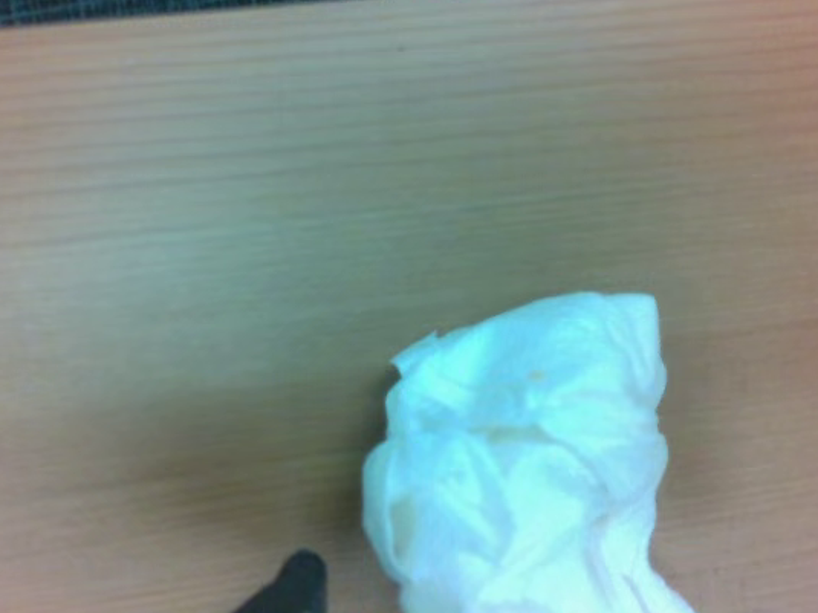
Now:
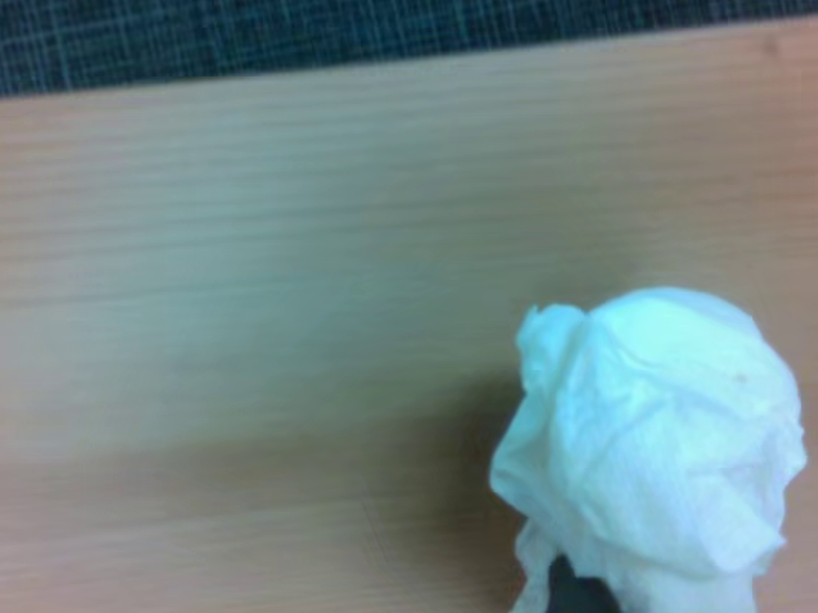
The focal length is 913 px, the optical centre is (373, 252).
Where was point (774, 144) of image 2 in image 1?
[781, 81]
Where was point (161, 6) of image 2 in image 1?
out of view
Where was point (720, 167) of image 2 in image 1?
[727, 105]
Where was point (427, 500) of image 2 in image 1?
hidden
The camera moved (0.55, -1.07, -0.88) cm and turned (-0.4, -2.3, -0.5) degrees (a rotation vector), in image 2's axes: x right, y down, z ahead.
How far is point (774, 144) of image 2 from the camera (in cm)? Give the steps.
Match in image 1: (781, 81)
Lens distortion: small
Corrected for the turn = (781, 81) rotated by (0.4, 2.3, 0.5) degrees = (828, 75)
Parallax in y = 75 - 144 = -69 px
Pixels from centre = 75 - 252 = -177 px
Depth = (focal length * move down - pixels from centre * move ahead) / parallax = (913 * (-1.07) - (-177) * (-0.88)) / (-69) = (-976.91 - 155.76) / (-69) = -1132.67 / (-69) = 16.4 cm
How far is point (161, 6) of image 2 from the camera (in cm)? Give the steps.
Match in image 1: out of view, so can't triangulate
Depth by eye ~ 59.0 cm
